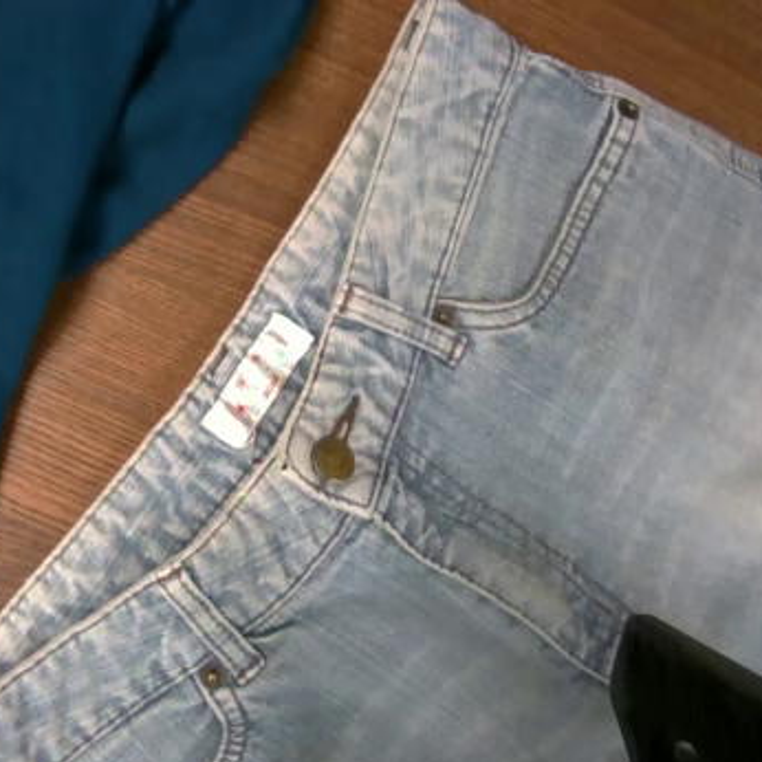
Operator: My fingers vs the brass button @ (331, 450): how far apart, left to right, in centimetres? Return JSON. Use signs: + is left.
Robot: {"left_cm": -1.8}
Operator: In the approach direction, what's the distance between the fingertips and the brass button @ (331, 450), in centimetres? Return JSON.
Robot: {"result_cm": 16.9}
